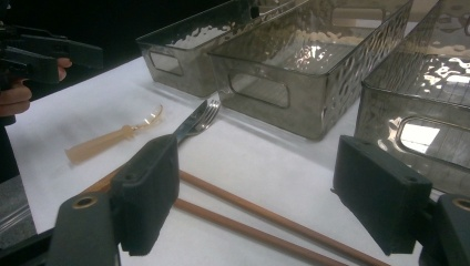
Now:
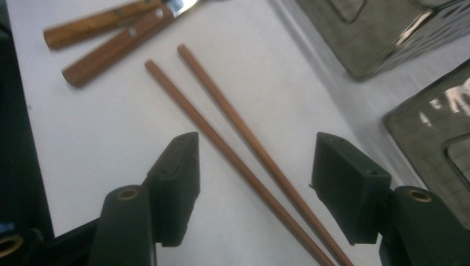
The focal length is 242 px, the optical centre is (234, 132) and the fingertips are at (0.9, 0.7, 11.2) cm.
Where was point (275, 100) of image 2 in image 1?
[266, 177]
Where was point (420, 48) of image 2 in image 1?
[341, 105]
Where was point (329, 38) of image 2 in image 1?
[282, 125]
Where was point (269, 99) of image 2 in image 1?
[262, 178]
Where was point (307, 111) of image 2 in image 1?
[295, 174]
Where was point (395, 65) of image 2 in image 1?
[335, 121]
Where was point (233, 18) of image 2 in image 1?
[209, 141]
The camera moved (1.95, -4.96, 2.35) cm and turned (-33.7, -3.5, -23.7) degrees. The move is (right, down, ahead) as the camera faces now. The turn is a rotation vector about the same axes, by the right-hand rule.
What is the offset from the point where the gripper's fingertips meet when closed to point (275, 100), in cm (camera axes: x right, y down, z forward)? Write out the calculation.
In image 1: (266, 177)
Lens distortion: small
With the camera's turn undone = (266, 177) rotated by (33.7, 3.5, 23.7) degrees = (292, 46)
Parallax in y = 46 - 100 = -54 px
Pixels from centre = 46 - 132 = -86 px
Depth = (focal length · move down - pixels from centre · move ahead) / parallax = (242 · (-4.96) - (-86) · 2.35) / (-54) = (-1200.32 - (-202.1)) / (-54) = -998.22 / (-54) = 18.5 cm
Right of the camera = (x - centre x) · depth / focal length = (275 - 234) · 18.5 / 242 = 3.1 cm
Down from the camera = (y - centre y) · depth / focal length = (100 - 132) · 18.5 / 242 = -2.4 cm
Offset = (right, down, depth) - fingertips = (3.1, -2.4, 18.5) - (0.9, 0.7, 11.2) = (2.2, -3.1, 7.3) cm
If I closed now, would that point be between the fingertips? no
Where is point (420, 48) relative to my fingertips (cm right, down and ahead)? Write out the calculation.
In image 1: (341, 105)
Lens distortion: small
With the camera's turn undone = (341, 105) rotated by (33.7, 3.5, 23.7) degrees = (421, 0)
Parallax in y = 0 - 48 = -48 px
Pixels from centre = 0 - 132 = -132 px
Depth = (focal length · move down - pixels from centre · move ahead) / parallax = (242 · (-4.96) - (-132) · 2.35) / (-48) = (-1200.32 - (-310.2)) / (-48) = -890.12 / (-48) = 18.5 cm
Right of the camera ≈ 14.4 cm
Down from the camera ≈ -6.6 cm
Offset = (right, down, depth) - fingertips = (14.4, -6.6, 18.5) - (0.9, 0.7, 11.2) = (13.5, -7.3, 7.3) cm
If I closed now, would that point be between the fingertips? no
